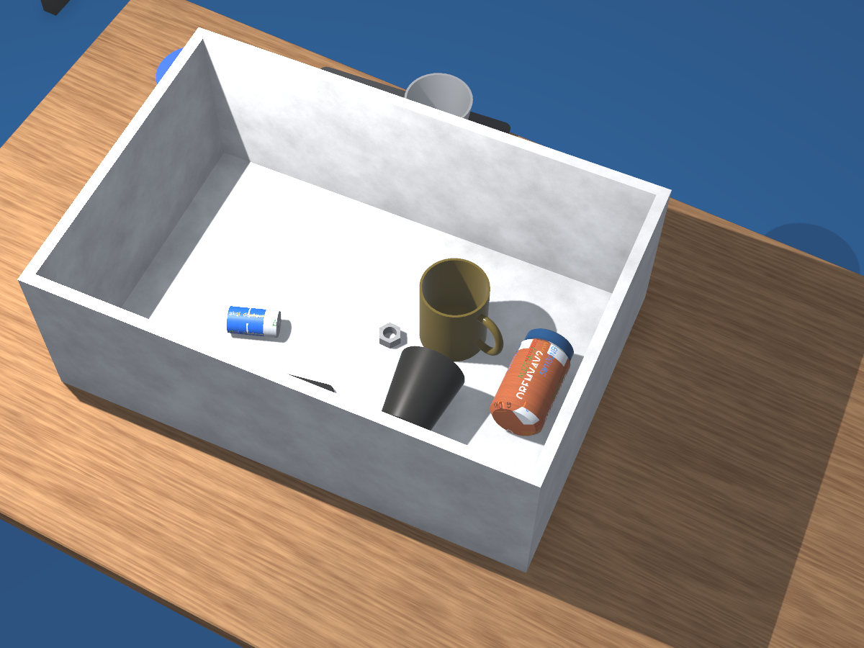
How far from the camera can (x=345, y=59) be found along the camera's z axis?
324.2 centimetres

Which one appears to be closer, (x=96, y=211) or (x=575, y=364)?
(x=96, y=211)

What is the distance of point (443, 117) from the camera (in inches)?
64.61

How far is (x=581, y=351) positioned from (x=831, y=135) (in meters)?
1.633

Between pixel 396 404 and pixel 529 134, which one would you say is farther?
pixel 529 134

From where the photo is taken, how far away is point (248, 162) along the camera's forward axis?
6.165 ft

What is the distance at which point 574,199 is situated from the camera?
1.653 m

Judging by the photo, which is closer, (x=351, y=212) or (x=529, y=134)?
(x=351, y=212)

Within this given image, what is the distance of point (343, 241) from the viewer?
71.37 inches

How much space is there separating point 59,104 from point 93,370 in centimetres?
47.6

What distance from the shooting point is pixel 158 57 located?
1979mm

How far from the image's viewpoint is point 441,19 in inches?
130.29

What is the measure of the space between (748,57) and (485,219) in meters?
1.703

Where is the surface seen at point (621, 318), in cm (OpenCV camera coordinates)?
(20.8, -0.6, 156.4)

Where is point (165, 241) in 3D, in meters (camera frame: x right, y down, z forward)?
(-0.339, -0.105, 1.811)

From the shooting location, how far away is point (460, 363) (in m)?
1.719

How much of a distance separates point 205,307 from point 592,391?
1.666 ft
